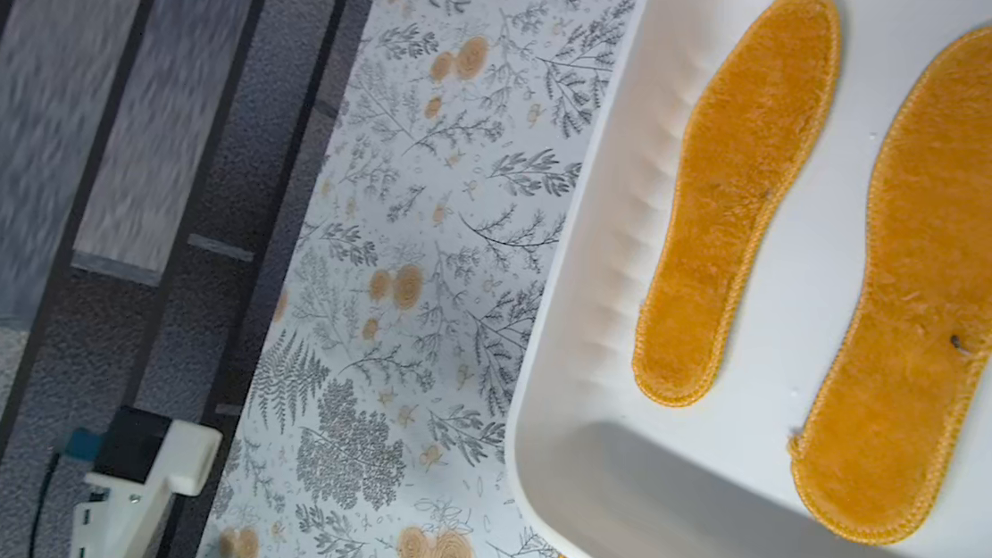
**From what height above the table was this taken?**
It's 33.7 centimeters up.

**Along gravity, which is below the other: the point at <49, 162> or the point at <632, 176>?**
It's the point at <632, 176>.

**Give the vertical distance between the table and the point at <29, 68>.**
It's 24.6 centimeters up.

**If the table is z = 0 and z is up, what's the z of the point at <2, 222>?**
It's 22.9 centimeters up.

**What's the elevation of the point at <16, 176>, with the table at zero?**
It's 23.1 centimeters up.

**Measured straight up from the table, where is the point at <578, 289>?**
It's 4.9 centimeters up.

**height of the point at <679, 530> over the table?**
Its height is 0.0 centimeters.

